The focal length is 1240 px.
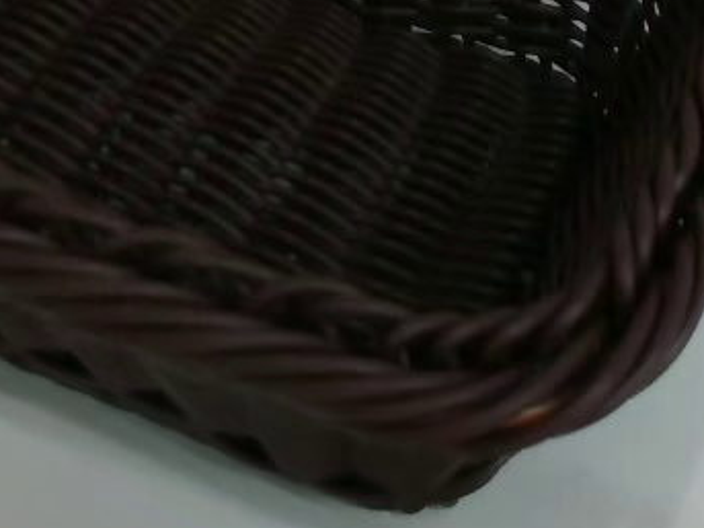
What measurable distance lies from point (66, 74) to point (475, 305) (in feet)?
0.385

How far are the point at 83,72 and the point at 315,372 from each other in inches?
6.82

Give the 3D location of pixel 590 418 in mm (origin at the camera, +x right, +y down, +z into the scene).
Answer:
(30, 19, 156)

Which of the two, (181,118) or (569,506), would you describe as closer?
(569,506)

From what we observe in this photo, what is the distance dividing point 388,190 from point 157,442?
8.1 cm

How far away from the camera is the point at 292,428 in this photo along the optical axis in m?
0.217

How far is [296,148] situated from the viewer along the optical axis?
0.298 meters

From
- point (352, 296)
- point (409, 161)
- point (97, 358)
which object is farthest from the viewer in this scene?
point (409, 161)

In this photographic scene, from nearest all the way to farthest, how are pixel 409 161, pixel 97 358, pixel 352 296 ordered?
pixel 352 296, pixel 97 358, pixel 409 161

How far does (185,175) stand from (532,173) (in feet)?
0.275

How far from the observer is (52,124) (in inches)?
11.63

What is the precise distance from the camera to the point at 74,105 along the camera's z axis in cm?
30.0

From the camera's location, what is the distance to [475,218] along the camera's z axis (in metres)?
0.289

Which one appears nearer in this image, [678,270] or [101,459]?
[678,270]

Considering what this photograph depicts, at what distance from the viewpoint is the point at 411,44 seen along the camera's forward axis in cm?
33.1

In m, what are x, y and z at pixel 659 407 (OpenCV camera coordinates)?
(0.068, 0.032, 0.275)

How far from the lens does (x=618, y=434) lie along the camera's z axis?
26.9cm

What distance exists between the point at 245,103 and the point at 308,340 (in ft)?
0.508

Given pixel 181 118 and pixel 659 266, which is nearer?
pixel 659 266

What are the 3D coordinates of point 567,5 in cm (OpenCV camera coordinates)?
(5.5, -6.6, 31.5)

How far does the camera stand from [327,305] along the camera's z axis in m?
0.162

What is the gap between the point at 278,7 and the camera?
33.4 centimetres

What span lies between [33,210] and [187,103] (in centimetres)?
13.7
